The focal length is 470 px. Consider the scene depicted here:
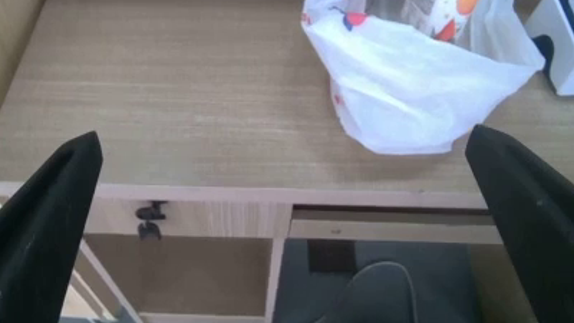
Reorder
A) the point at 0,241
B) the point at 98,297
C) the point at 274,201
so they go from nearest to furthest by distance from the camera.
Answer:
the point at 0,241 → the point at 274,201 → the point at 98,297

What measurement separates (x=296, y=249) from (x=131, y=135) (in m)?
0.785

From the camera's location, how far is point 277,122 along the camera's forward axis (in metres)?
0.507

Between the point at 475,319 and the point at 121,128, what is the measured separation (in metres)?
0.968

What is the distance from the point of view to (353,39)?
1.419ft

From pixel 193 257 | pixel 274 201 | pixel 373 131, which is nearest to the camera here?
pixel 373 131

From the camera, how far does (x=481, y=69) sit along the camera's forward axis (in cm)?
43.8

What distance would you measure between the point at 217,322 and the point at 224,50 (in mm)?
663

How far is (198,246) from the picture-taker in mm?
1040

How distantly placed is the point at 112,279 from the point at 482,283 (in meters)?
0.833

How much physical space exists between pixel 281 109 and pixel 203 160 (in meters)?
0.105

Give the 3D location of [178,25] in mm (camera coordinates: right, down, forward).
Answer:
(-134, -166, 580)

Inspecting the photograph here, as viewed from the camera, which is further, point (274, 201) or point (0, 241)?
point (274, 201)

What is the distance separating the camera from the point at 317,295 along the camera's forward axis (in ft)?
3.720

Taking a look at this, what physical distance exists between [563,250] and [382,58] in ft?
1.148

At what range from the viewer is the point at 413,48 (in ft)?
1.375

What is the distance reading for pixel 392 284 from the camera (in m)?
1.165

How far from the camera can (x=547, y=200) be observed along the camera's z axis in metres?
0.106

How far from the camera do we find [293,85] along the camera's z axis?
538 millimetres

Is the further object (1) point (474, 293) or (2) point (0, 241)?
(1) point (474, 293)

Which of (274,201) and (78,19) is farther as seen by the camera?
(78,19)

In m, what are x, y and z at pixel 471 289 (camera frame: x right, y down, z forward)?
(0.430, 0.303, 1.178)

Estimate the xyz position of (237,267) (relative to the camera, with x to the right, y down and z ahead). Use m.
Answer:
(-0.109, 0.231, 1.027)
